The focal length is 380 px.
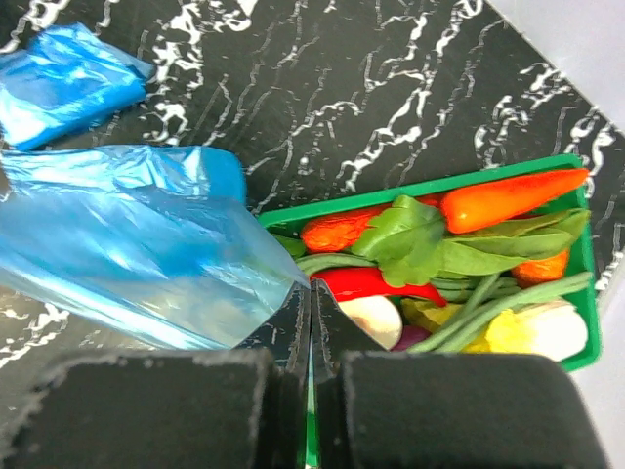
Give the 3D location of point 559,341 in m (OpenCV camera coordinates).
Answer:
(0.267, 0.113, 0.416)

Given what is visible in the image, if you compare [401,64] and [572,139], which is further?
[572,139]

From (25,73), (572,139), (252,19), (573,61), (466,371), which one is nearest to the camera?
(466,371)

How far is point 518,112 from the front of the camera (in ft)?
1.535

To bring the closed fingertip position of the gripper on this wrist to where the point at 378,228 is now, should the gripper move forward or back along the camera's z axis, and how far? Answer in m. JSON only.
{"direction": "forward", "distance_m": 0.219}

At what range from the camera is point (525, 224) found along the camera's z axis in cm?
39.5

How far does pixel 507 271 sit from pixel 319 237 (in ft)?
0.750

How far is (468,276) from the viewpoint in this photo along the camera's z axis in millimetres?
418

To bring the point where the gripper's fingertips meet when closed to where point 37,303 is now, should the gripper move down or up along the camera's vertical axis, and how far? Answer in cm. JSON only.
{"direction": "down", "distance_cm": 4.1}

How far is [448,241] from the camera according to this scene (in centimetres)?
37.9

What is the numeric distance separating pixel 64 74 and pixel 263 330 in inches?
13.04

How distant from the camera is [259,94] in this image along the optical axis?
0.388 metres

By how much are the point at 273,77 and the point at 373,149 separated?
0.129 m

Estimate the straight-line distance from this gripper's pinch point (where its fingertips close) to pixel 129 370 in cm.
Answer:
11.7

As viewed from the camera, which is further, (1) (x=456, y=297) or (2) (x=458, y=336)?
(1) (x=456, y=297)

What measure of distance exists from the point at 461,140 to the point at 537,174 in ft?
0.306

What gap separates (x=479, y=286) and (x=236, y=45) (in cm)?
35.1

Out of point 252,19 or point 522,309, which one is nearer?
point 252,19

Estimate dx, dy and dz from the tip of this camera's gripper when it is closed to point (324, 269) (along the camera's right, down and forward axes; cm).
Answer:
(1.0, 1.0, 22.1)

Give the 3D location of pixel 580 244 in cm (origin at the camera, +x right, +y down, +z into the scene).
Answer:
(29.8, 0.7, 42.7)

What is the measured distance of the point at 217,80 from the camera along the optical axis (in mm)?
376

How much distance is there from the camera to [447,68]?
43.9 cm

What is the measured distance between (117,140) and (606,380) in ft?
2.223

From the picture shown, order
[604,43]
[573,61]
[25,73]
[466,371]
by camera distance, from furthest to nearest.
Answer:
[573,61], [604,43], [25,73], [466,371]

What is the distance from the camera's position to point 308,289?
5.11 inches

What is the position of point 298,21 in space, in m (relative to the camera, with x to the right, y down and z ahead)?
(-0.019, -0.224, 0.393)

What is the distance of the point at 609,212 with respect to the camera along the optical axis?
517mm
